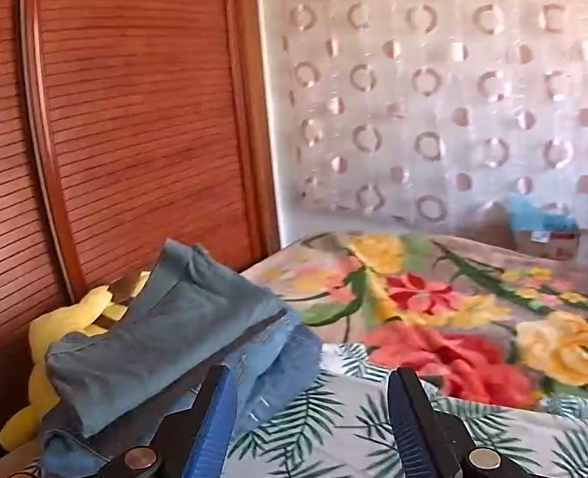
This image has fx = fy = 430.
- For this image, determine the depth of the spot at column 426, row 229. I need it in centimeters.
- 210.2 centimeters
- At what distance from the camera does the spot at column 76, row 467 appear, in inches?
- 12.6 inches
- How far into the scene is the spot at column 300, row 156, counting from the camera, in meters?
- 2.358 meters
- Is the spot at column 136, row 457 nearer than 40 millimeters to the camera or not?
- no
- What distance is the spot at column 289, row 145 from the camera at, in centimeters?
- 237.2 centimeters
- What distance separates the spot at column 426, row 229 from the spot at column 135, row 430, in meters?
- 1.949 meters
